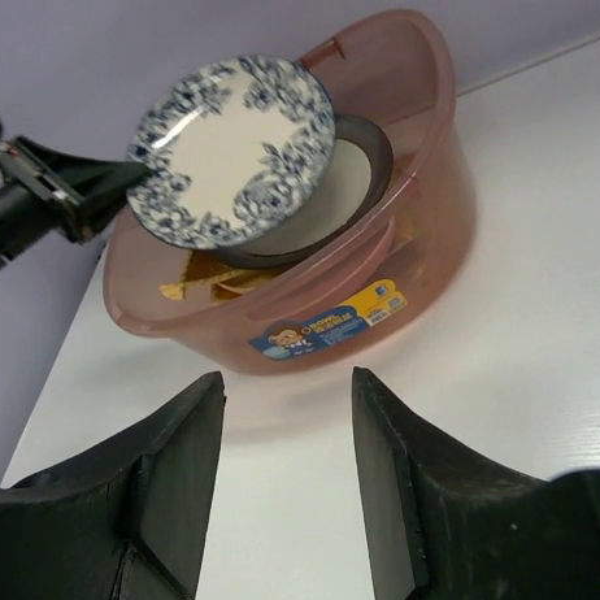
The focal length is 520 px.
(1) The floral plate width?
Solution: 20.5cm
(2) Say which is nearer to the lens: the small label @ (290, 338) or the plastic bin.
Solution: the small label
(3) what depth is the floral plate at
Solution: 46.7cm
